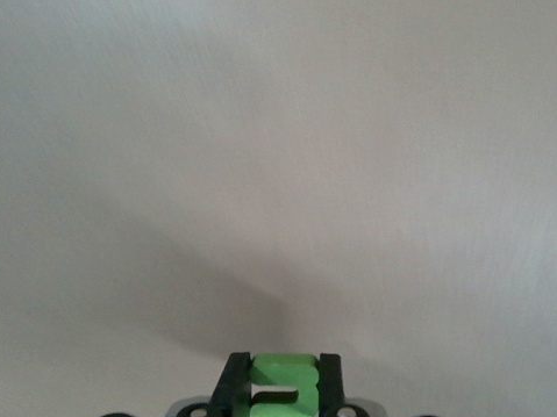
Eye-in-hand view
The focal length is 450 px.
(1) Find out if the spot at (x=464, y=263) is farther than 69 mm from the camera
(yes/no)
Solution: Yes.
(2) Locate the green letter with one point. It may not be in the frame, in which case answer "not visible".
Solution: (x=307, y=388)
